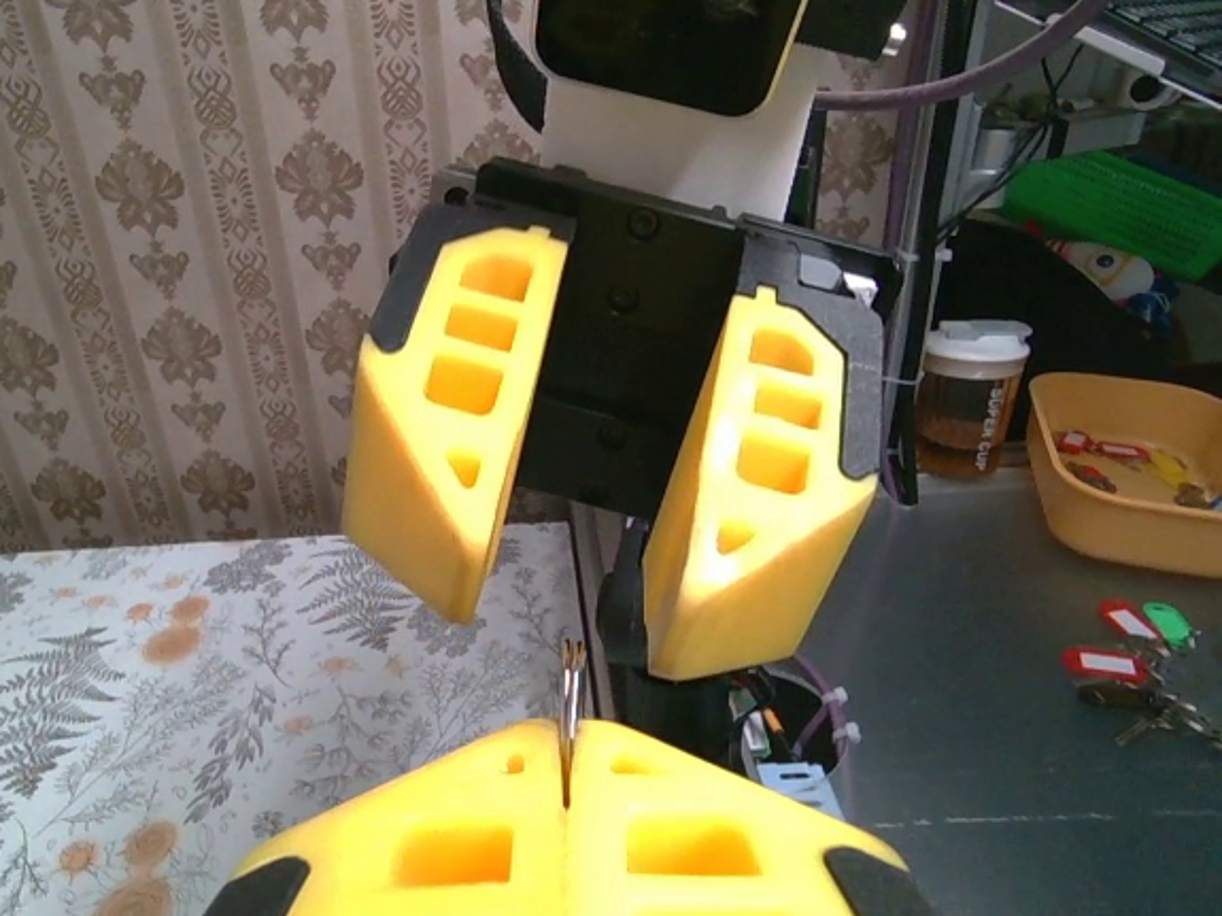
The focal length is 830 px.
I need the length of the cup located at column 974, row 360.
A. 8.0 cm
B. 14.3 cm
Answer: B.
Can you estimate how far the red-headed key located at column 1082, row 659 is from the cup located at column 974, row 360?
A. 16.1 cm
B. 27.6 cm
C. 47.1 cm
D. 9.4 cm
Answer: B.
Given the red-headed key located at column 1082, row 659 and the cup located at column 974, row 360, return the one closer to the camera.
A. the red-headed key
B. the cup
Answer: A.
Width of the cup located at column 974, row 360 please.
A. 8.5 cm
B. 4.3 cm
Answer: A.
